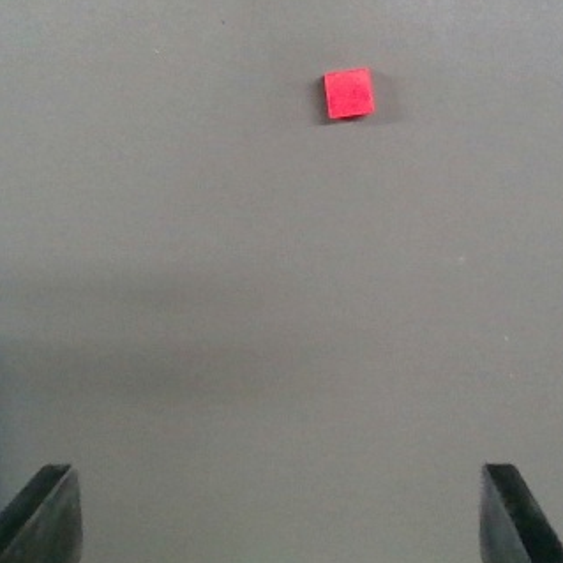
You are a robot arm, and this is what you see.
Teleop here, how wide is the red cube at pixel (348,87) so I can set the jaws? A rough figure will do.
4 cm
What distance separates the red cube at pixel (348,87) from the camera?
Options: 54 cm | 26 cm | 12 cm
54 cm
